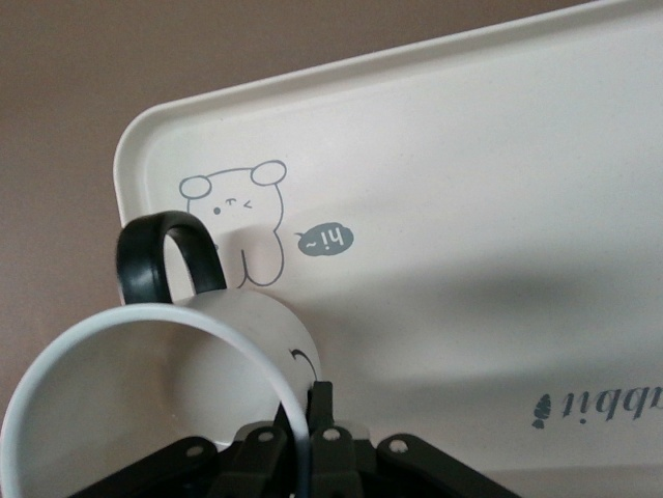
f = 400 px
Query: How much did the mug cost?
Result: The photo can't tell me the mug's price.
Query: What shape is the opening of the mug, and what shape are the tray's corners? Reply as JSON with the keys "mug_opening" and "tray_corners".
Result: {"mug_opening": "round", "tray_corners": "rounded"}
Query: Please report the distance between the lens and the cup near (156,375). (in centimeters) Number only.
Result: 18.6
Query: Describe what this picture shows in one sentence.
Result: A black gripper holds the rim of a white mug with a black handle over a pale tray decorated with a cartoon animal and some lettering, on a brown surface.
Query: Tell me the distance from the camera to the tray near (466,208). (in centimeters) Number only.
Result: 18.8
